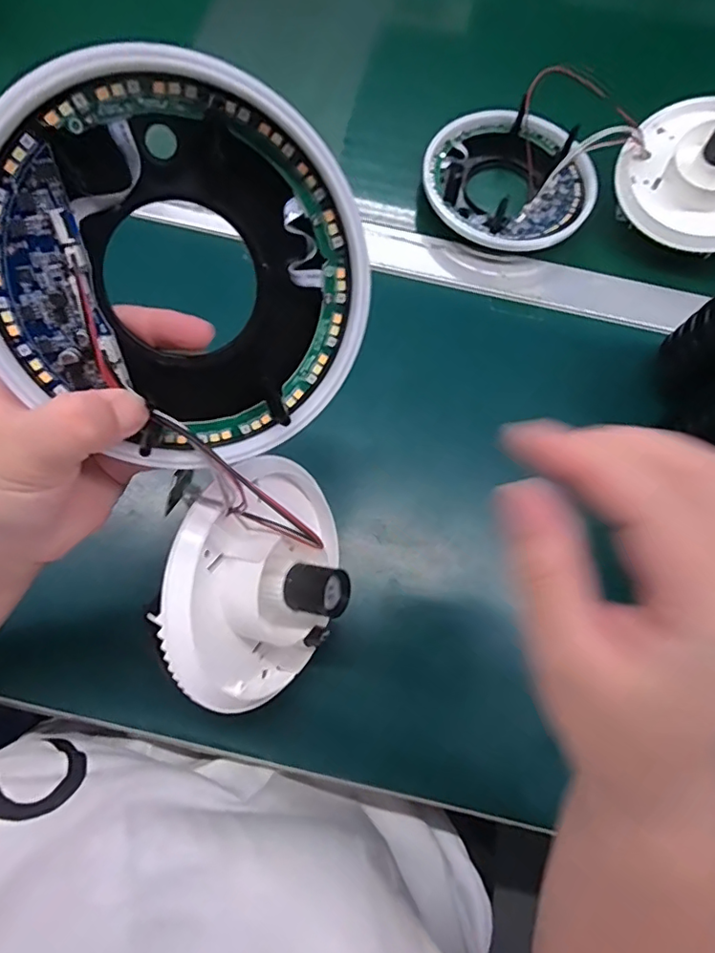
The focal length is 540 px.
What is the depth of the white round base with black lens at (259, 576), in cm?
26.9
